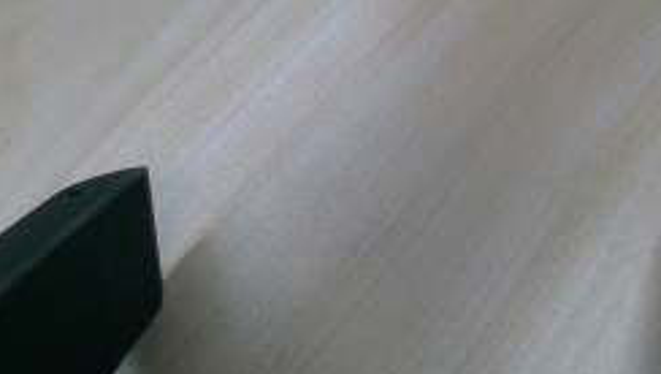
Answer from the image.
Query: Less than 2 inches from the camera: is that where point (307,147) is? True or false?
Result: false
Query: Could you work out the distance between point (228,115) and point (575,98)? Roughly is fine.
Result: 3 inches
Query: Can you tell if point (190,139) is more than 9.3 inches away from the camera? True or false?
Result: false
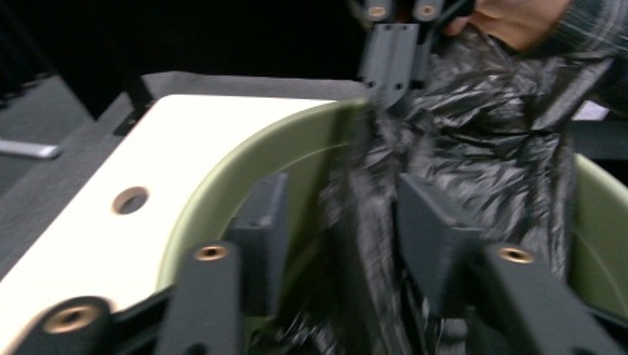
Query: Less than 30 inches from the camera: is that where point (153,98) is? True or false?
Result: false
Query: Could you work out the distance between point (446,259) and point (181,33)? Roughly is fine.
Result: 63 inches
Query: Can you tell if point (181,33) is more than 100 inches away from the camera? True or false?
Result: false
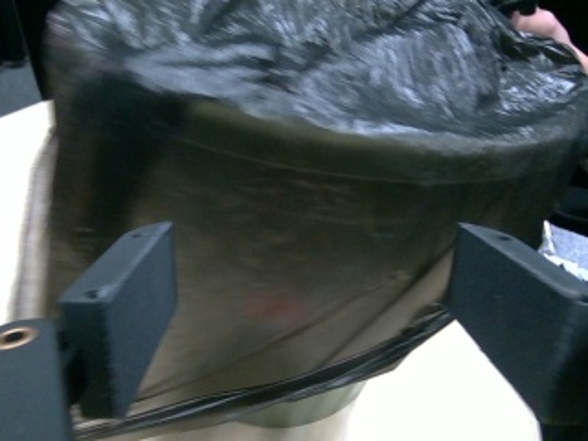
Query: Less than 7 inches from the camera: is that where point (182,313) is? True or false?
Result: true
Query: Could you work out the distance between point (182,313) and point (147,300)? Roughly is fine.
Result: 2 inches
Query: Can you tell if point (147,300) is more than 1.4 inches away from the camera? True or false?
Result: true
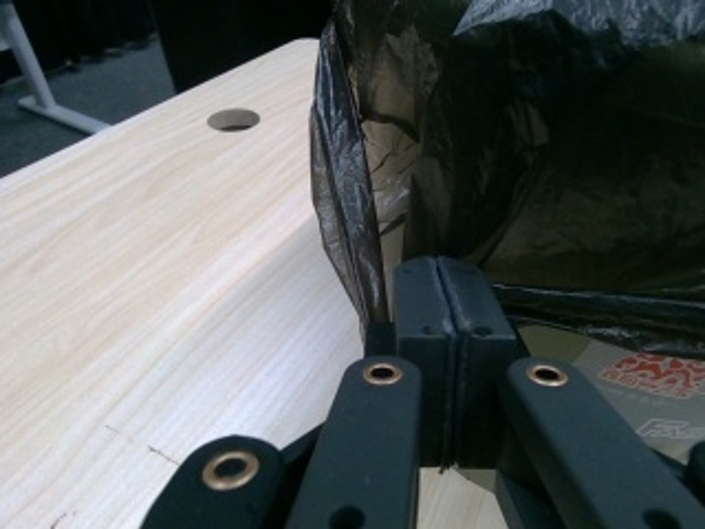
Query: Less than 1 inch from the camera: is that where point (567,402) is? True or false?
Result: false
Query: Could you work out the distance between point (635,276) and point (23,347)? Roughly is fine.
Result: 12 inches
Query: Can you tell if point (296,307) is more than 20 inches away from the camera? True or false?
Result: false
